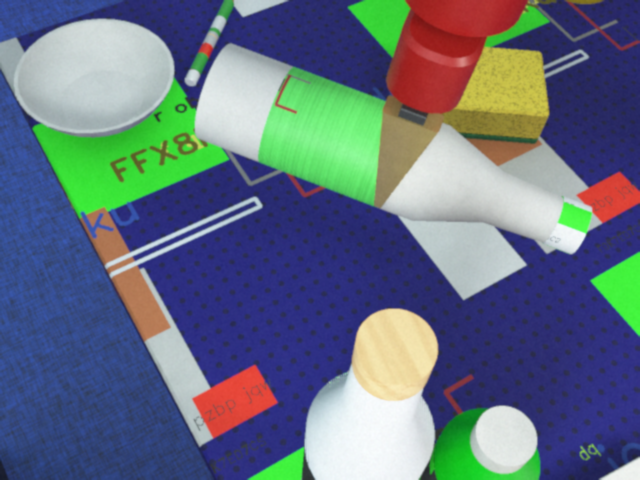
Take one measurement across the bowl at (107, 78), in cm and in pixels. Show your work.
True size ≈ 12.3 cm
Endpoints: (14, 78), (172, 78)
Size in pixels = 172 − 14 = 158 px
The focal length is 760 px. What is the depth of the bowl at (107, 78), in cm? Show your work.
Distance from the camera = focal length × true size ÷ size in pixels = 760 × 12.3 ÷ 158 = 59.2 cm
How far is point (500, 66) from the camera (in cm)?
63.0
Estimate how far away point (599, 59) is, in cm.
69.3
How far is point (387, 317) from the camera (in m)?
0.284
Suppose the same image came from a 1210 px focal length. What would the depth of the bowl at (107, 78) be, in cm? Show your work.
Distance from the camera = focal length × true size ÷ size in pixels = 1210 × 12.3 ÷ 158 = 94.2 cm
